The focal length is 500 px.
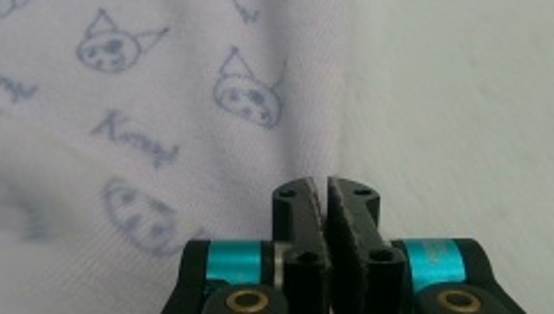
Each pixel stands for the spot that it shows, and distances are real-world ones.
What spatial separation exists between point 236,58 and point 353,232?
0.09 meters

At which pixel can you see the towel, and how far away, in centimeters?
(72, 79), 16.0 centimeters

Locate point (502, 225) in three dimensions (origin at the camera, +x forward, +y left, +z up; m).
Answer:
(0.130, -0.059, -0.018)

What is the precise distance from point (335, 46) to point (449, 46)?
3.8cm

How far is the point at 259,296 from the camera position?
70 millimetres

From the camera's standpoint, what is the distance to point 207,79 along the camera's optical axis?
158 millimetres

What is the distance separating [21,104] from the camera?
152 millimetres

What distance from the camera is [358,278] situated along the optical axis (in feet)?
0.26

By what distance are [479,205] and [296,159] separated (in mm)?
51

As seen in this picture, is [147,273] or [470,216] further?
[470,216]

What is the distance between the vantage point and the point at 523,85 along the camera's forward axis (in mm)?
157

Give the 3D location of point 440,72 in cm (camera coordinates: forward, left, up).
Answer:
(16.0, -5.1, 2.6)

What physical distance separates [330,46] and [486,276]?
10.1 cm

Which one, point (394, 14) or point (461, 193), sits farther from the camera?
point (394, 14)

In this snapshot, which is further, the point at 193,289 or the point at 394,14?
the point at 394,14

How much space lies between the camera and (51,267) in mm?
105

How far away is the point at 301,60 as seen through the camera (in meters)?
0.16

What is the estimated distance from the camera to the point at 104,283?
0.10 meters
